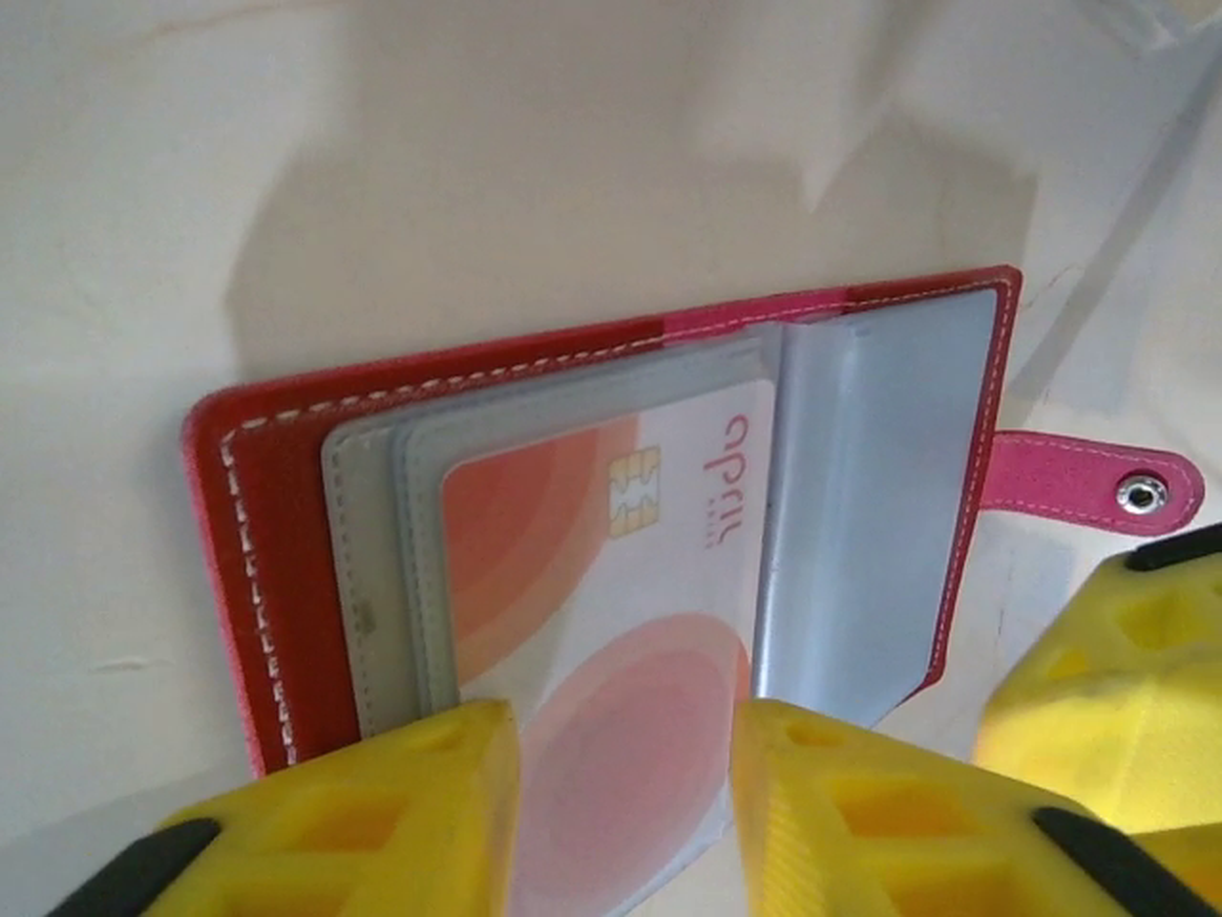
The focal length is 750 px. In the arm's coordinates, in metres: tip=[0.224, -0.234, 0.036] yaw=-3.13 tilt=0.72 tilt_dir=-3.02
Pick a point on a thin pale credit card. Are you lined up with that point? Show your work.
Thin pale credit card: at (611, 575)
Going straight down, the gripper lands at: (572, 695)
Gap right in the picture ≈ 0.008 m
Gap up in the picture ≈ 0.016 m
Picture right, in the arm's axes = (cos(yaw), sin(yaw)) = (cos(-3.13), sin(-3.13)) = (-1.000, -0.012)
Picture up, in the arm's axes = (-sin(yaw), cos(yaw)) = (0.012, -1.000)
Move = gap right × picture right + gap up × picture up = 0.008 × (-1.000, -0.012) + 0.016 × (0.012, -1.000) = (-0.008, -0.016) m
Target = tip + move = (0.224, -0.234) + (-0.008, -0.016) = (0.216, -0.250) m
Distance to move = √((-0.008)² + (-0.016)²) = 0.018 m
Lined up (within 0.02 m)? 0.018 < 0.02, so yes
